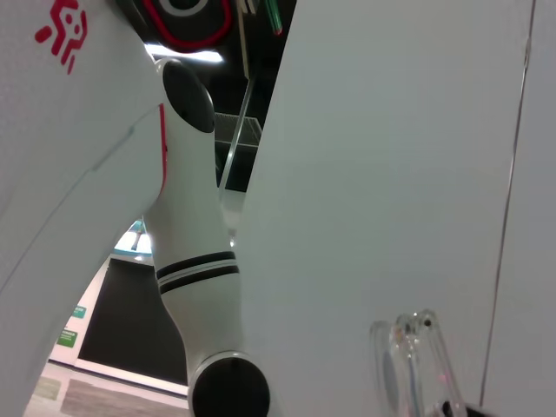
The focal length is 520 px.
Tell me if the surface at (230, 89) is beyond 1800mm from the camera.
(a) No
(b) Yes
(b) Yes
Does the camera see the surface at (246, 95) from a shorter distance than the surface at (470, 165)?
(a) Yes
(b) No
(b) No
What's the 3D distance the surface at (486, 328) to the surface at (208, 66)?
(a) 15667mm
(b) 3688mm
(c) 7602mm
(b) 3688mm
